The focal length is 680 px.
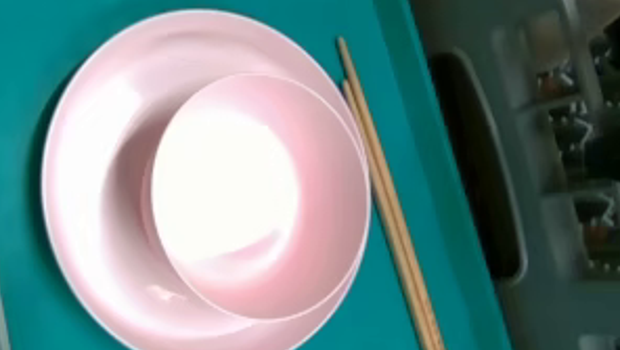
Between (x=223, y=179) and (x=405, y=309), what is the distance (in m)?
0.14

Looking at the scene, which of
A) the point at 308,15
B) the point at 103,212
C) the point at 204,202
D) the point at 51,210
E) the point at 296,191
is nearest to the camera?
the point at 51,210

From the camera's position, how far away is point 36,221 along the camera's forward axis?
0.31 m

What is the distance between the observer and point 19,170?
1.026ft

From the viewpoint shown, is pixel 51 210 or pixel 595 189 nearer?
pixel 51 210

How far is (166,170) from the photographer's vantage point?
34.5cm

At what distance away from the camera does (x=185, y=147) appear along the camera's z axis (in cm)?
35.3

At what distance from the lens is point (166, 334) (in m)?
0.33

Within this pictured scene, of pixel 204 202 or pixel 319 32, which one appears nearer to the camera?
pixel 204 202

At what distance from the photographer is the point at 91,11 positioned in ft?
1.12

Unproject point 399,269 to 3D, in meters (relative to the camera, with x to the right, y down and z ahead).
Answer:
(0.052, 0.057, 0.426)

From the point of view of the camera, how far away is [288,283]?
0.36 m

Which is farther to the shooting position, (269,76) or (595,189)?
(595,189)

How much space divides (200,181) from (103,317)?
87 millimetres

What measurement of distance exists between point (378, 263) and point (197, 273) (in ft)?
0.41

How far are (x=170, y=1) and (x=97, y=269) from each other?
15.2 centimetres

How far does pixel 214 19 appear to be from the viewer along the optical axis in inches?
14.08

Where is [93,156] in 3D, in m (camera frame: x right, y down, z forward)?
(-0.107, -0.009, 0.326)

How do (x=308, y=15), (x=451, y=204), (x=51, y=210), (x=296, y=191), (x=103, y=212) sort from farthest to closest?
(x=451, y=204) → (x=308, y=15) → (x=296, y=191) → (x=103, y=212) → (x=51, y=210)

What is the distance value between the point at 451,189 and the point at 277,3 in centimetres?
16.0

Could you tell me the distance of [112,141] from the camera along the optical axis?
1.095 feet

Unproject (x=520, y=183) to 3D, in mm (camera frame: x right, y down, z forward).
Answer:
(124, 5, 432)

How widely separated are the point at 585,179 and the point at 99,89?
27.2 centimetres
